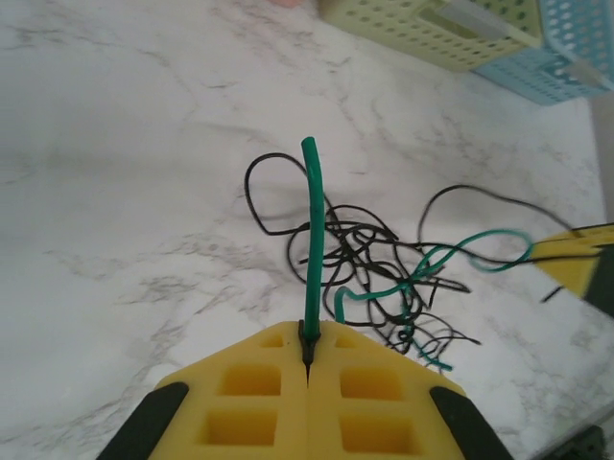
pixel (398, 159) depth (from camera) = 34 cm.
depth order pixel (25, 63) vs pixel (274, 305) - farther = Pixel (274, 305).
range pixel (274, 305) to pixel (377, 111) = 19 cm.
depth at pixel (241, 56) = 26 cm.
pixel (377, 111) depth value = 33 cm.
